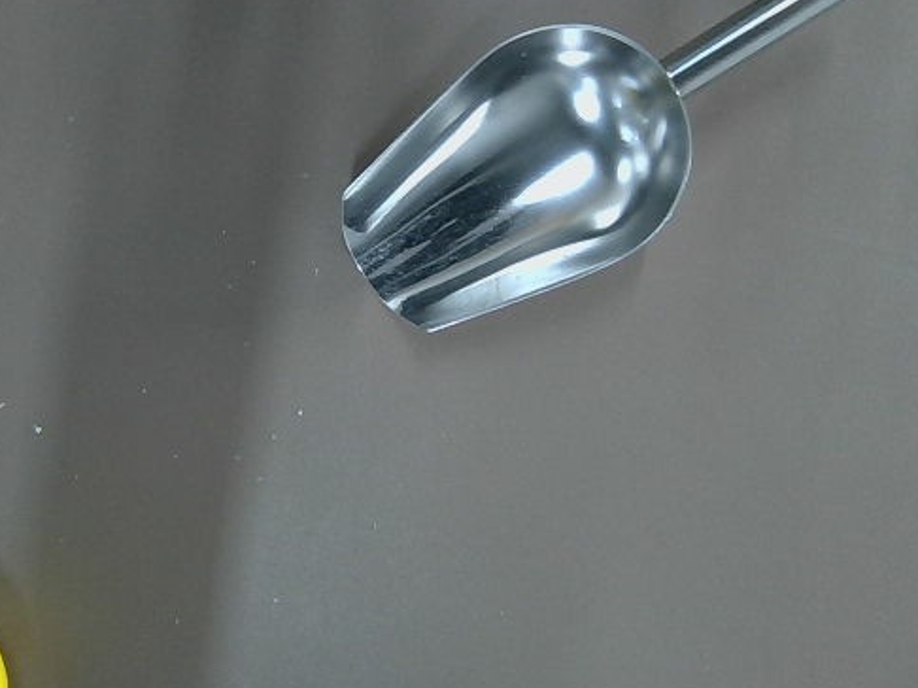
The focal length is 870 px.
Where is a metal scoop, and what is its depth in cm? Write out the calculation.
Position in the image: (543, 167)
Edge pixels: (553, 27), (688, 171)
Span in the image = √((688 - 553)² + (171 - 27)²) = 197 px
Physical span ≈ 7.9 cm
Depth = focal length × physical span / span in the image = 870 × 7.9 / 197 = 34.9 cm
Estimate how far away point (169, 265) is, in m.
0.387
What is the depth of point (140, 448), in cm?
39.2
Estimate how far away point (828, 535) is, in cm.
39.3
